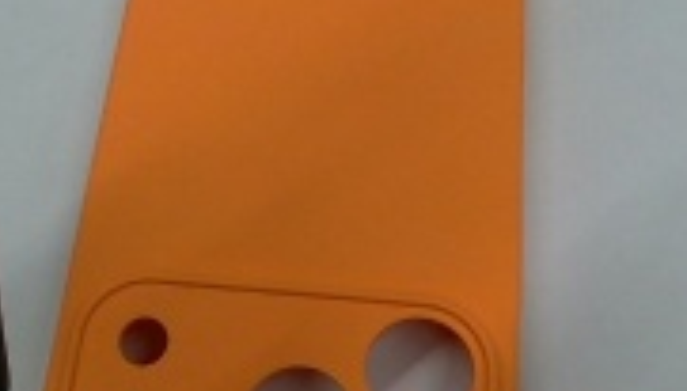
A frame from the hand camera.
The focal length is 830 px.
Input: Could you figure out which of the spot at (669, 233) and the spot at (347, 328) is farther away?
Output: The spot at (669, 233).
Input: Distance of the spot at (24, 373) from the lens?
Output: 142 millimeters.
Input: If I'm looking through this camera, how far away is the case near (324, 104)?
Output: 150 millimeters.
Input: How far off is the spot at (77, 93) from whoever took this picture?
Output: 164 millimeters.
